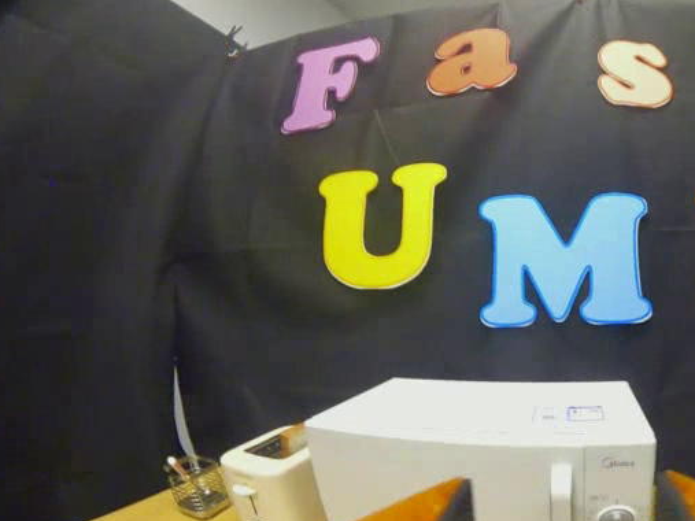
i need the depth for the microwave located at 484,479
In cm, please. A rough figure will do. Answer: 38
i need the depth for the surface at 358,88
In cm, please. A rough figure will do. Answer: 108
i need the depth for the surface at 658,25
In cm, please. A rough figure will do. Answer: 77
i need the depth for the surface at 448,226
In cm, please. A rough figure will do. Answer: 88
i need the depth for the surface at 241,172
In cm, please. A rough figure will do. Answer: 116
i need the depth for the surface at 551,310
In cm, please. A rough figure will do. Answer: 76
